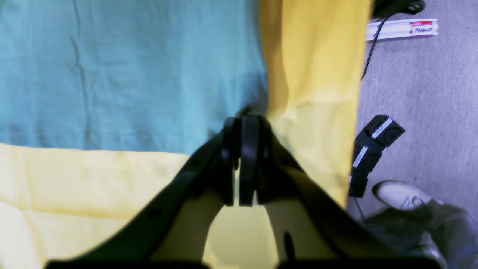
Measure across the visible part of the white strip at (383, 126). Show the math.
Real size: about 10.6 cm
Opposite edges: (372, 137), (391, 119)
Apparent size = sqrt((391 - 372)^2 + (137 - 119)^2) = 26 px
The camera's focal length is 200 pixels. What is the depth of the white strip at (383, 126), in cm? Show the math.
Depth = focal length * real size / apparent size = 200 * 10.6 / 26 = 81.5 cm
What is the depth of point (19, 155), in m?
0.232
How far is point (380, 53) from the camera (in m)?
0.809
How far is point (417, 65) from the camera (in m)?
0.800
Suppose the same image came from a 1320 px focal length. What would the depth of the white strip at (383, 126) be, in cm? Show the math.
Depth = focal length * real size / apparent size = 1320 * 10.6 / 26 = 538.2 cm
